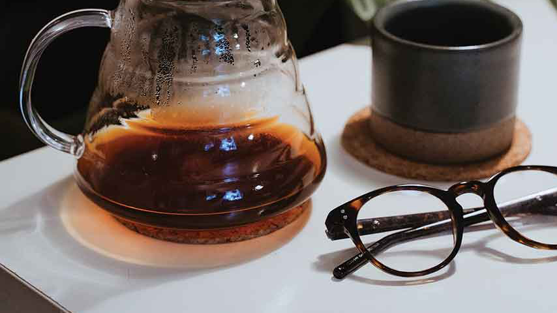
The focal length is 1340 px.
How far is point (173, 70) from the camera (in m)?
0.661
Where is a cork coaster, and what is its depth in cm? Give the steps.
Location: (220, 233)
Opposite edges: (122, 223), (308, 207)
Size in the image = √((308 − 122)² + (223 − 207)²) = 187 px
Real size ≈ 9.5 cm
Depth = focal length × real size / size in the image = 1340 × 9.5 / 187 = 68.1 cm
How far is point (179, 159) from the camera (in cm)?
65.2
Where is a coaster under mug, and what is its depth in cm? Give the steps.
Location: (427, 171)
Opposite edges: (344, 147), (521, 162)
Size in the image = √((521 − 344)² + (162 − 147)²) = 178 px
Real size ≈ 10.1 cm
Depth = focal length × real size / size in the image = 1340 × 10.1 / 178 = 76.0 cm
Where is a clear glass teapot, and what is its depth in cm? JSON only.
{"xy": [192, 92], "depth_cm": 66.2}
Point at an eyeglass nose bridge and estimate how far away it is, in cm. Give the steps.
Location: (468, 188)
Opposite edges: (448, 188), (484, 188)
Size in the image = 484 − 448 = 36 px
Real size ≈ 1.8 cm
Depth = focal length × real size / size in the image = 1340 × 1.8 / 36 = 67.0 cm
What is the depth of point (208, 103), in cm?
66.2
